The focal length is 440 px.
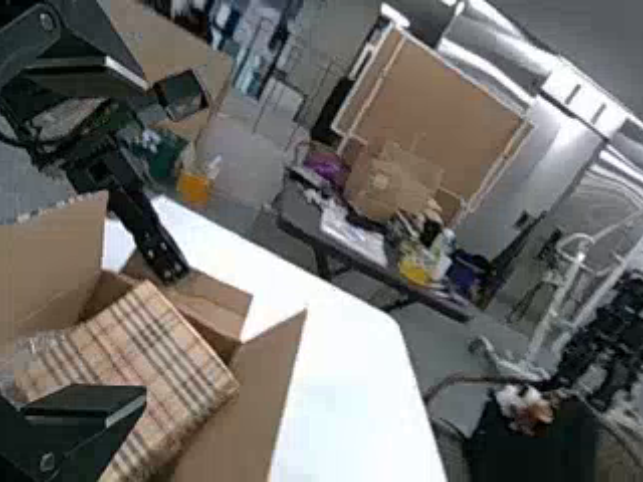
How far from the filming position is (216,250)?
791 millimetres

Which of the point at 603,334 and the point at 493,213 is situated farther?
the point at 493,213

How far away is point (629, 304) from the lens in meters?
2.469

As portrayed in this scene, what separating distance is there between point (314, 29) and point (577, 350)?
204.19 inches

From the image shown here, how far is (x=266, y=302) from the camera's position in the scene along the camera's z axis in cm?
72.1

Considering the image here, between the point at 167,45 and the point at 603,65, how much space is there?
12.679ft

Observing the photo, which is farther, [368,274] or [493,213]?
[493,213]

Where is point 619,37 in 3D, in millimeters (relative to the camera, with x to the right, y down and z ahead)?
(2451, -1679, 3391)

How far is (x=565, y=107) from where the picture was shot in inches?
155.62

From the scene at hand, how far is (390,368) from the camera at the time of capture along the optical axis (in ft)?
2.401

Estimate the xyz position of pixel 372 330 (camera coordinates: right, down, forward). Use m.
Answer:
(0.099, 0.171, 0.833)

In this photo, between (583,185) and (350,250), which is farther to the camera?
(583,185)

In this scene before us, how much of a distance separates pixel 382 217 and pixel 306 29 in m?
4.905

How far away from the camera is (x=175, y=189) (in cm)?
317.5

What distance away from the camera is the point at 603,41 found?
358.2 cm

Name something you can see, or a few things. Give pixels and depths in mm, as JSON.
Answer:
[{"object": "large brown board", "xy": [441, 121], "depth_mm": 3479}]

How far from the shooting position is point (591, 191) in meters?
4.377

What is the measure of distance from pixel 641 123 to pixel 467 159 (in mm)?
2302
